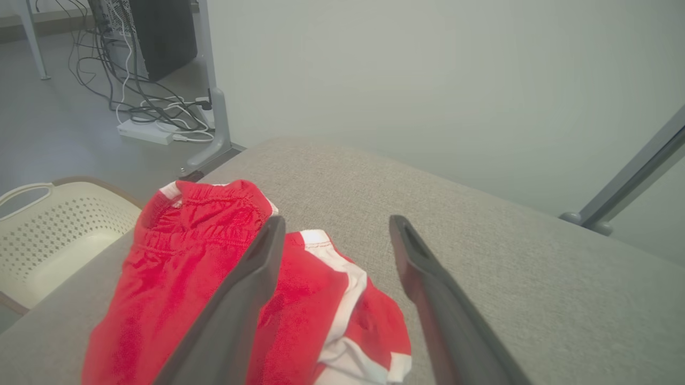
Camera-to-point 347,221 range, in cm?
That's 25.0cm.
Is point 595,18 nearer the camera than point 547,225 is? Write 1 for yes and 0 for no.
0
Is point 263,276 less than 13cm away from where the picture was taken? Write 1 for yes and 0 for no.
1
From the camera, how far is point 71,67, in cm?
It's about 125.6cm away.
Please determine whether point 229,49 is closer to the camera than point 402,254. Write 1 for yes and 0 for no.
0
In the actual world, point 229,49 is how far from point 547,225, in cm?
Looks like 74.0cm.
